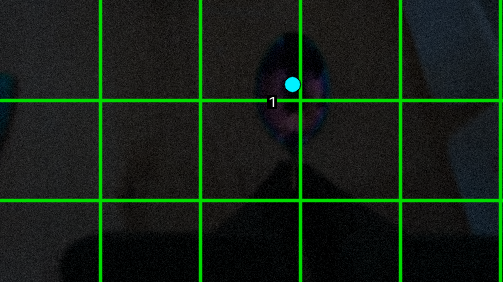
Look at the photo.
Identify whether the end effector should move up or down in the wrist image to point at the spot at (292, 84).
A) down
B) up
B
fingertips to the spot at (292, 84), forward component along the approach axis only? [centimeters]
1.0 centimetres
